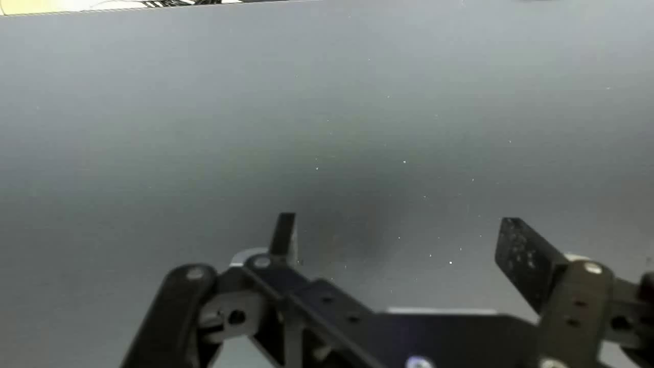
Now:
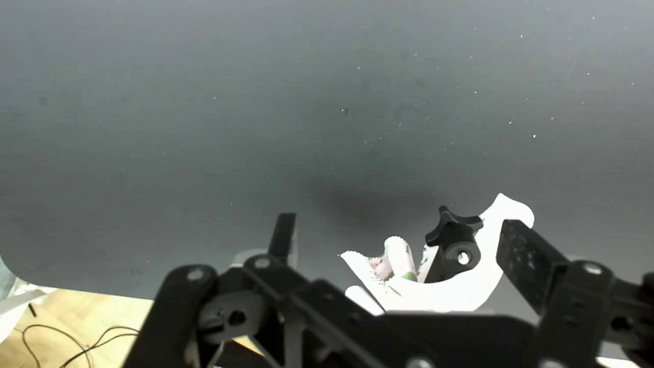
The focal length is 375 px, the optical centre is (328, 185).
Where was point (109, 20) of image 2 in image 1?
[99, 218]
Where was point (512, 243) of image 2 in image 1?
on the gripper
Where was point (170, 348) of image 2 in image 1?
on the gripper
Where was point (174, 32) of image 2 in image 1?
[155, 221]
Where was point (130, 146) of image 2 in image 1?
[123, 310]
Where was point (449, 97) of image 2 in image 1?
[380, 242]
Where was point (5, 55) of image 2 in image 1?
[10, 253]
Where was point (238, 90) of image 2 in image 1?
[211, 257]
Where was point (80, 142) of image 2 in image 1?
[78, 312]
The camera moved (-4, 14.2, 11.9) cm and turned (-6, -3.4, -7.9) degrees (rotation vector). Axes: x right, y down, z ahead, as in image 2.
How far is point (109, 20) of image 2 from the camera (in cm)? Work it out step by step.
Match in image 1: (99, 218)
Lens distortion: small
Corrected for the turn = (99, 218) rotated by (6, 3.4, 7.9) degrees = (129, 149)
Parallax in y = 149 - 20 = 129 px
Pixels from centre = 149 - 185 = -36 px
Depth = (focal length * move down - pixels from centre * move ahead) / parallax = (375 * 14.2 - (-36) * 11.9) / 129 = (5325 - (-428.4)) / 129 = 5753.4 / 129 = 44.6 cm
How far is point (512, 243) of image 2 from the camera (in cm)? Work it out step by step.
Match in image 1: it moves with the camera, so can't triangulate
Depth by eye ≈ 14.8 cm
